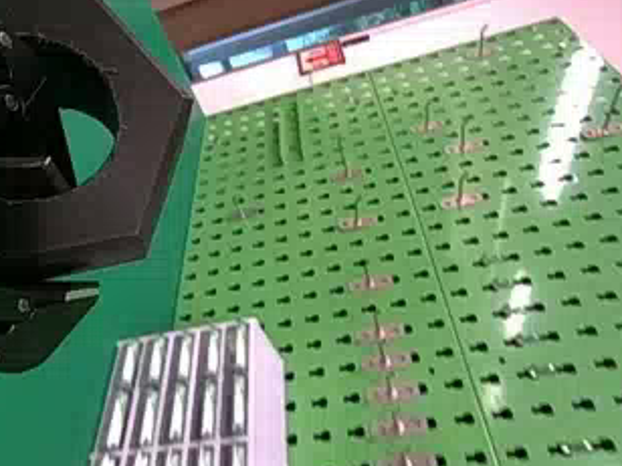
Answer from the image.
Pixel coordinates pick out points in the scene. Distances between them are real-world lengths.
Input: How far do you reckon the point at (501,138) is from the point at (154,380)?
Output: About 82.6 centimetres.
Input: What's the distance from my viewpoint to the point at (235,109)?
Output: About 130.6 centimetres.
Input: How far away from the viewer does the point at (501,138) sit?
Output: About 95.6 centimetres.
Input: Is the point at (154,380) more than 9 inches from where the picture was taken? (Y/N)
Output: Y.
